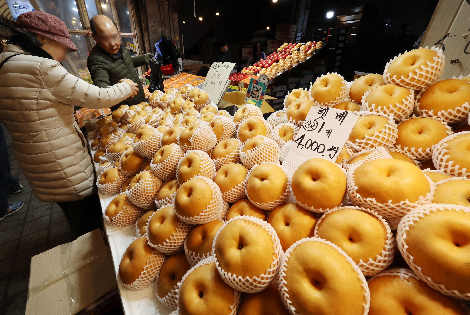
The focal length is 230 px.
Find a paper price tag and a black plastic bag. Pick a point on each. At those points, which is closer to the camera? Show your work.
Paper price tag: at (320, 136), depth ≈ 55.3 cm
Black plastic bag: at (155, 77), depth ≈ 147.0 cm
Depths: 55.3 < 147.0
Closer: paper price tag
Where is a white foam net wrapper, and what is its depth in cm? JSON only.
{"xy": [387, 206], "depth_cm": 38.7}
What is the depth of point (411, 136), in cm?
49.0
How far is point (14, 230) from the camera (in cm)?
127.9
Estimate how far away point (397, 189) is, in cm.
37.7
